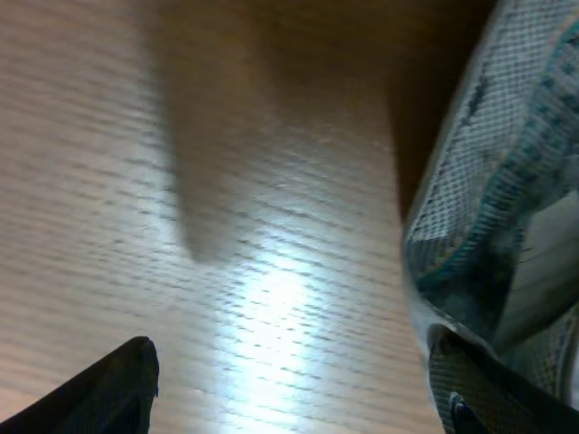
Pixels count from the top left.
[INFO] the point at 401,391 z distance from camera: 15 centimetres
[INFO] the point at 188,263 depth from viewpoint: 12 centimetres
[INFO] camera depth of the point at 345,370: 14 centimetres
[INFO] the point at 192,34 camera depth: 9 centimetres
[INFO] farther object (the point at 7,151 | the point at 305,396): The point at 305,396
